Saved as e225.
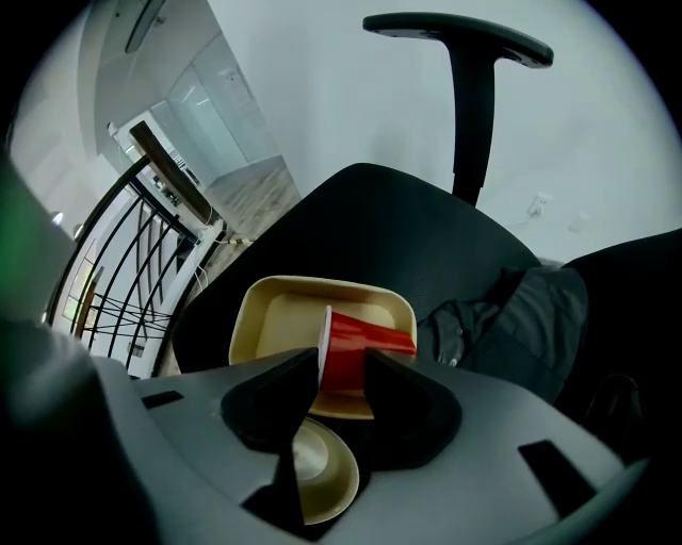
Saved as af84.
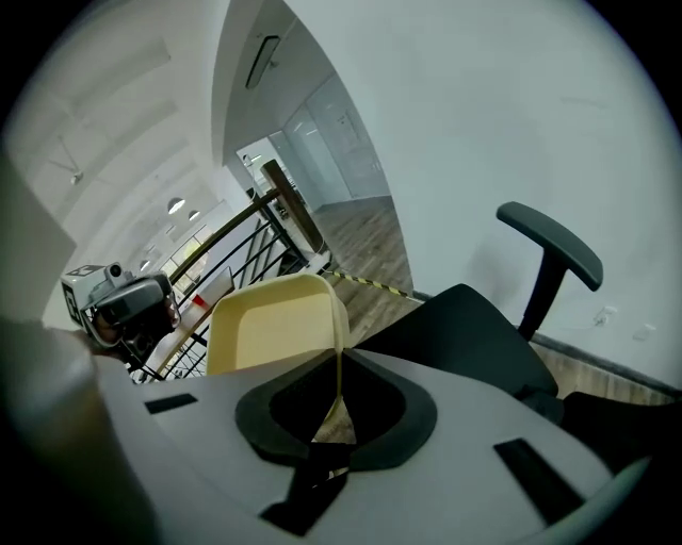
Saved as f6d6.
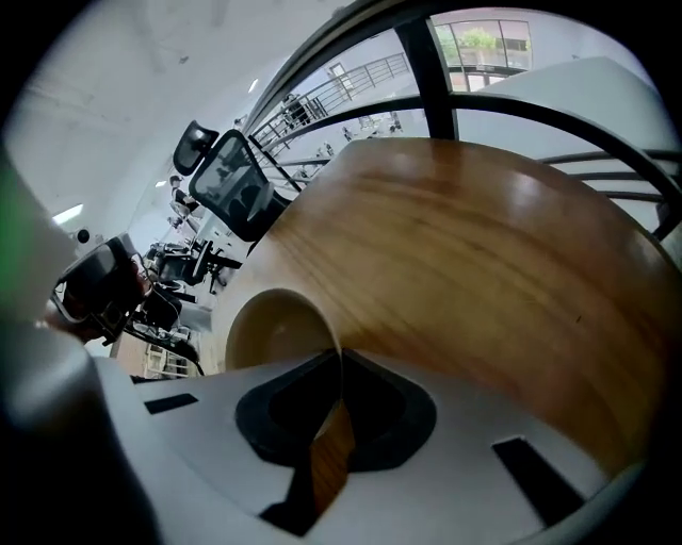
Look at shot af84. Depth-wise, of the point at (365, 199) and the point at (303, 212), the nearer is the point at (303, 212).
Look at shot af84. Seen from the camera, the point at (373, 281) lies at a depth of 56.3 inches.
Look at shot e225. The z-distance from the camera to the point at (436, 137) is 13.5 inches.
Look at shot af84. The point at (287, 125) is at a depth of 116.5 inches.
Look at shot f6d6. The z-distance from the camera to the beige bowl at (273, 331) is 5.6 inches.
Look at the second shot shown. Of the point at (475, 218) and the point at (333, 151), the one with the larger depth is the point at (333, 151).
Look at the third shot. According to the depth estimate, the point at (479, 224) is 4.9 inches from the camera.
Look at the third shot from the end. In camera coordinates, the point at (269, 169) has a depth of 82.3 inches.
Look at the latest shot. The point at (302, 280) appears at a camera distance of 8.6 inches.
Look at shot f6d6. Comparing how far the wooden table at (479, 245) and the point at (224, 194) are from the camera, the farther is the point at (224, 194).
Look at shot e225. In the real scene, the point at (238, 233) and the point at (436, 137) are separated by 62.4 inches, point to point.
